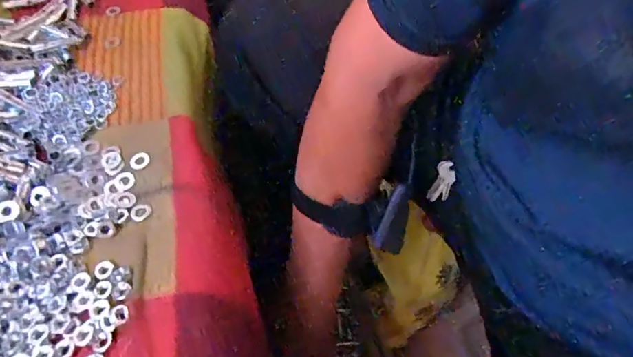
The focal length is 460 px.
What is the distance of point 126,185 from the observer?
1.234 feet

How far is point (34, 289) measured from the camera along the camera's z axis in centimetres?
31.4

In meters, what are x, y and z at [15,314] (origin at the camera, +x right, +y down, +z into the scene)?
(-0.201, 0.091, 0.304)

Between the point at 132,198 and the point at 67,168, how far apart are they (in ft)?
0.213

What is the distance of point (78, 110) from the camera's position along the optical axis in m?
0.422

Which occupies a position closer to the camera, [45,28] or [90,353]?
[90,353]

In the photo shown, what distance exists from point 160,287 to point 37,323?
0.082 metres

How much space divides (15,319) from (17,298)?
0.54 inches

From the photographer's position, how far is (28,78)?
42.6cm

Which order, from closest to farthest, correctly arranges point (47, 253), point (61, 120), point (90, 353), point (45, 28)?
1. point (90, 353)
2. point (47, 253)
3. point (61, 120)
4. point (45, 28)

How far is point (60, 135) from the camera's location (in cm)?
40.3

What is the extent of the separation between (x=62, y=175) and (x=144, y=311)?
0.150 metres

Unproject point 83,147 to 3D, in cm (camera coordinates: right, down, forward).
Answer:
(-20.3, -2.7, 39.7)

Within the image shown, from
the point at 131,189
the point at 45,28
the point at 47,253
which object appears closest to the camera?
the point at 47,253

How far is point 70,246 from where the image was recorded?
33.8 cm

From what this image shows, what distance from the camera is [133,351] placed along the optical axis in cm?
29.4

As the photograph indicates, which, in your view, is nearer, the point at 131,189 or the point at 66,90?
the point at 131,189

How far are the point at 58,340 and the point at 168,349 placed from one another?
71mm

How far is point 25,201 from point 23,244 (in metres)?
0.047

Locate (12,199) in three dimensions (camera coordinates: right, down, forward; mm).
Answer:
(-236, 16, 354)

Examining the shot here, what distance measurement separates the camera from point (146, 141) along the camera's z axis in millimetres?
399

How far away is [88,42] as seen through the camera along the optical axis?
477 mm

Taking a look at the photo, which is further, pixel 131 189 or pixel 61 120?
pixel 61 120
